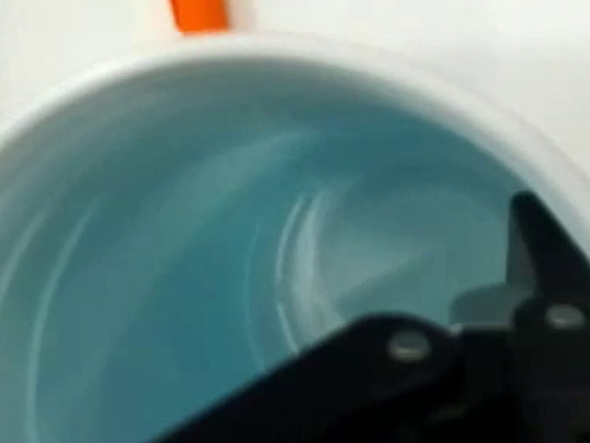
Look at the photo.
closest to cam between pixel x=351, y=399 and pixel x=348, y=23? Pixel x=351, y=399 is closest.
Tell me if pixel x=431, y=357 is nearer to the camera than 5 cm. Nope
Which is closer to the camera if you compare pixel x=540, y=81 and pixel x=445, y=354? Pixel x=445, y=354 sits closer.
